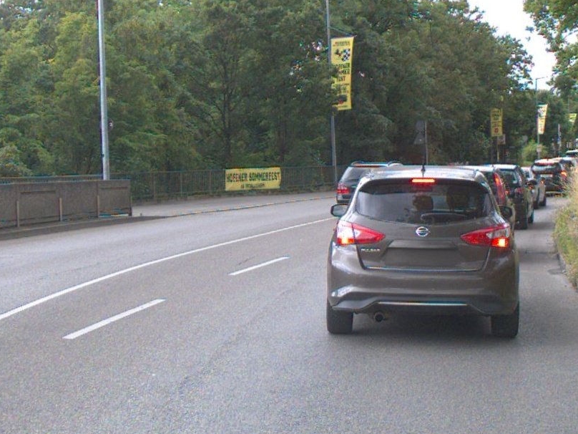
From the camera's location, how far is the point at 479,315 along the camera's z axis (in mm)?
10890

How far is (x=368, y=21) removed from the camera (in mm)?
66796

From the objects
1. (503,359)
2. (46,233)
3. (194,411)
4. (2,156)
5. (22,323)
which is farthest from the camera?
(2,156)

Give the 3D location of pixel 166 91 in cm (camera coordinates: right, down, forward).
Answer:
(-585, -570, 5485)

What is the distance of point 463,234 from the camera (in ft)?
32.9

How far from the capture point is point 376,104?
71.3 m

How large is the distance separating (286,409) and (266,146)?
196 feet

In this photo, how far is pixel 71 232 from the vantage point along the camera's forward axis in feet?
83.8

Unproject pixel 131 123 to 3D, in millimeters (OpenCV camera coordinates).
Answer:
(-6033, -3394, 44146)

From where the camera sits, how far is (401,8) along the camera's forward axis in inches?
3100

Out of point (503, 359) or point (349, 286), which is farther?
point (349, 286)

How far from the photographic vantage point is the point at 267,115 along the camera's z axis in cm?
5702

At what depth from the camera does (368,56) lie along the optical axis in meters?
65.0

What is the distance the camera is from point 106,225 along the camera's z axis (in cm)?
2798

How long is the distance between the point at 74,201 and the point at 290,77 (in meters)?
29.5

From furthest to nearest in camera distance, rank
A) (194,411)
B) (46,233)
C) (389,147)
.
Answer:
(389,147), (46,233), (194,411)

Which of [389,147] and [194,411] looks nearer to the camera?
[194,411]

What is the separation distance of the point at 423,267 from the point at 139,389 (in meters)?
3.13

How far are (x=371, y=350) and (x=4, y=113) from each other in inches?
1300

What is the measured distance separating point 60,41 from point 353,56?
85.4 feet

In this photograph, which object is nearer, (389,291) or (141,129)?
(389,291)

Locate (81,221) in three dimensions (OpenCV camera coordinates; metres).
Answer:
(-4.87, 0.09, 27.21)

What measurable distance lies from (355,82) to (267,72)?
8.41 metres
